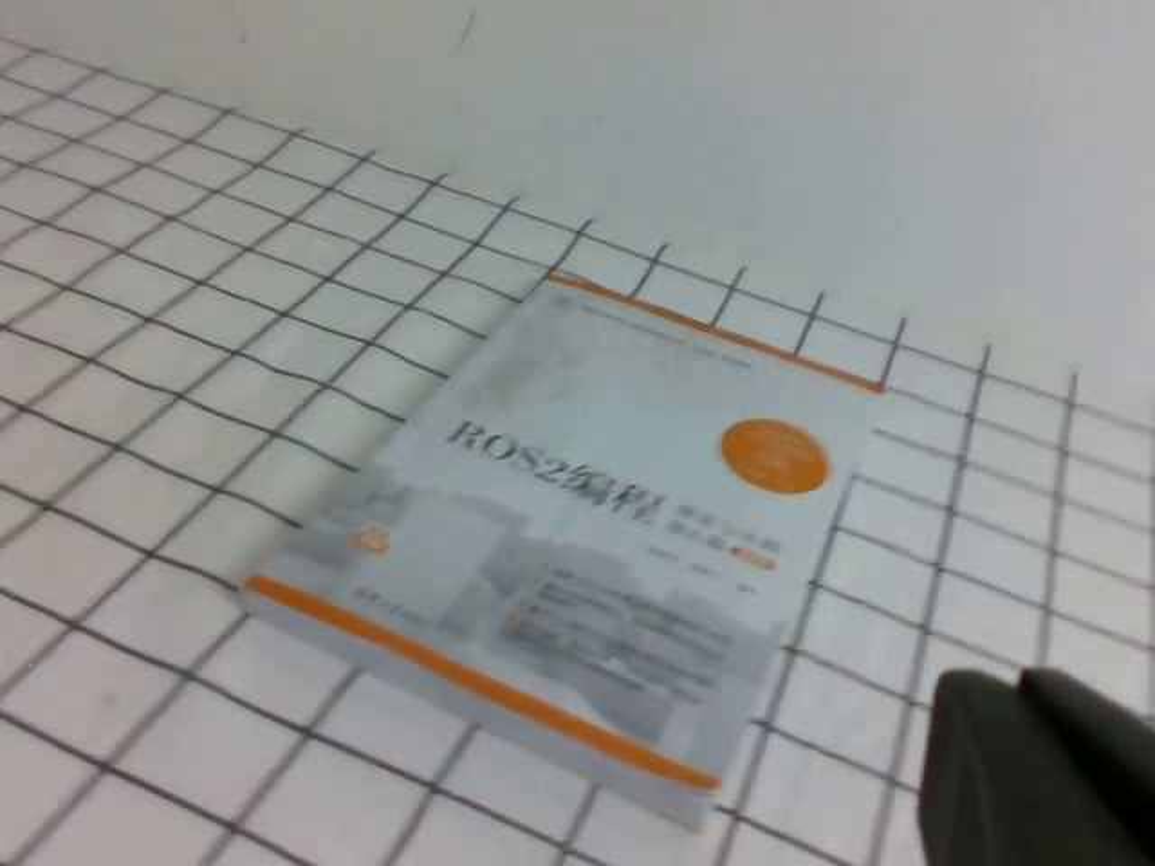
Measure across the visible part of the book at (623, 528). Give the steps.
Real span ≈ 18.5 cm
Edges: (408, 423), (796, 612)
Span in pixels = sqrt((796 - 408)^2 + (612 - 423)^2) = 432 px
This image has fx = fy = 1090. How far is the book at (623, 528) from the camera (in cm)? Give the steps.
Distance from the camera = focal length * real span / span in pixels = 1090 * 18.5 / 432 = 46.7 cm
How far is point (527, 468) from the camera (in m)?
0.47
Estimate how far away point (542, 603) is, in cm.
41.7
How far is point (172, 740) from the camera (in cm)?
36.7
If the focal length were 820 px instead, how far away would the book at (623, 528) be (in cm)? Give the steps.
Distance from the camera = focal length * real span / span in pixels = 820 * 18.5 / 432 = 35.1 cm
